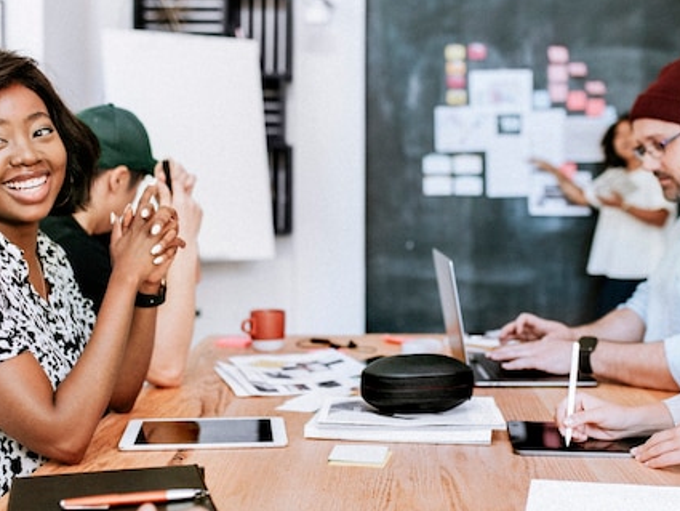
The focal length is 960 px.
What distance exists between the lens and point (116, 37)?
3908 millimetres

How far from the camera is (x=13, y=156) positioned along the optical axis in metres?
1.60

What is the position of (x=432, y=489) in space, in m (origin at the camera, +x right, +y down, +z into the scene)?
(0.12, 0.31, 1.25)

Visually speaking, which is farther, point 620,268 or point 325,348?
point 620,268

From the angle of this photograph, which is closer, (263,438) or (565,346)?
(263,438)

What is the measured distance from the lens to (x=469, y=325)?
14.0 ft

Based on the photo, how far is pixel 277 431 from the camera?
5.05 feet

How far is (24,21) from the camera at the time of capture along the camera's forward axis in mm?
3791

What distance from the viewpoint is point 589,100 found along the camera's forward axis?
4.19m

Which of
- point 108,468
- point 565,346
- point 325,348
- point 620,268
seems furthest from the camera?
point 620,268

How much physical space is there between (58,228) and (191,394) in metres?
0.60

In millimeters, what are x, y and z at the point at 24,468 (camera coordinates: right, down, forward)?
(-484, 327, 1488)

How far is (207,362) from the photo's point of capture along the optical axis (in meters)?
2.33

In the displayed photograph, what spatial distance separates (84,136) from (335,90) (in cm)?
251

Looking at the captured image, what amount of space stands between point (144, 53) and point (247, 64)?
16.3 inches

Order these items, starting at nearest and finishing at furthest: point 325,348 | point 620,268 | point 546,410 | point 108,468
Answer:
point 108,468 → point 546,410 → point 325,348 → point 620,268

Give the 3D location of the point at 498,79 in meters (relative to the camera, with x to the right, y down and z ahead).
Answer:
(0.71, -0.78, 4.24)

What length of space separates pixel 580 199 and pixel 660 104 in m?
1.92

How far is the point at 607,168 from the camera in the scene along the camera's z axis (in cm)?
416

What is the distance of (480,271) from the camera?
4.27m

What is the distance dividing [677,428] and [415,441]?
394 millimetres

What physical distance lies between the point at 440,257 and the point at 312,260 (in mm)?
2364

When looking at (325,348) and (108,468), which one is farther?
(325,348)
